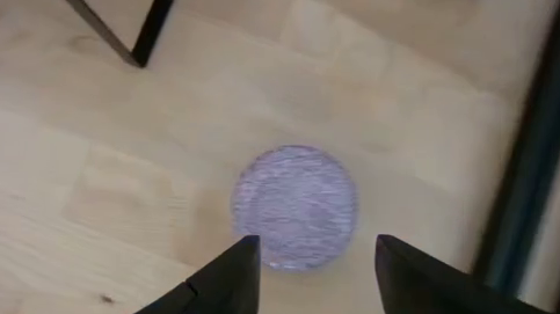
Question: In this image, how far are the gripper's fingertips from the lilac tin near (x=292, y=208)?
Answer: Close to 3.0 in.

